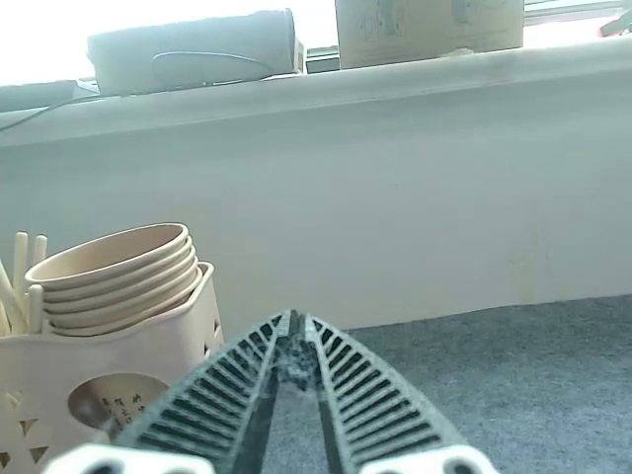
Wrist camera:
Depth-wise, of the surface at (98, 85) and the surface at (12, 416), the nearer is the surface at (12, 416).
Between the surface at (105, 354) and the surface at (372, 69), the nearer to the camera turns out to be the surface at (105, 354).
Between the surface at (357, 94) and the surface at (114, 303), the one that comes first in depth is the surface at (114, 303).
The straight-line distance between the surface at (12, 416) and the surface at (357, 94) is thirty-four centimetres.
Going straight from the surface at (98, 85) to the surface at (105, 354) covers thirty-one centimetres.
Measured in 3D, the distance from the surface at (247, 140) to the surface at (372, 69) is fourteen centimetres.
Along the camera's viewing axis, the surface at (247, 140) is forty-four centimetres out.
